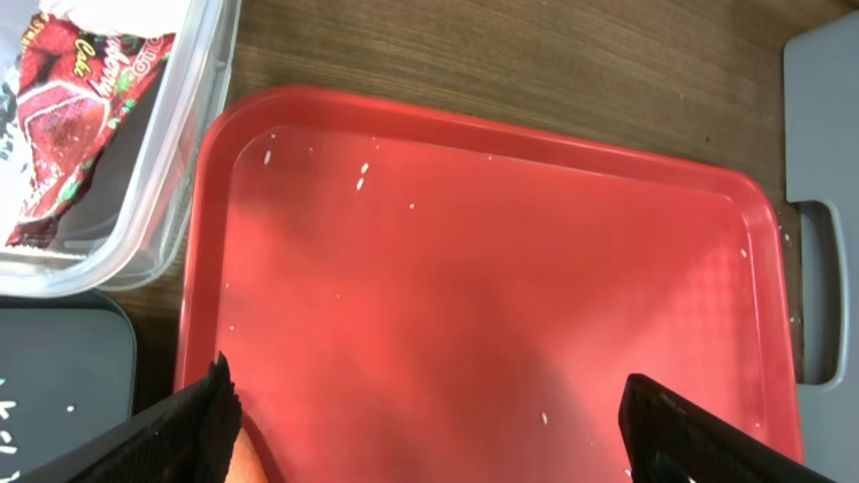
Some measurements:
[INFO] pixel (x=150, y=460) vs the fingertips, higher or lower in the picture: lower
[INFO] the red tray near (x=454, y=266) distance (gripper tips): 15.6 cm
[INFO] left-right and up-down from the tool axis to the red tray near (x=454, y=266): 1.4 cm right; 4.9 cm down
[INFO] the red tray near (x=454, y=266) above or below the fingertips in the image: above
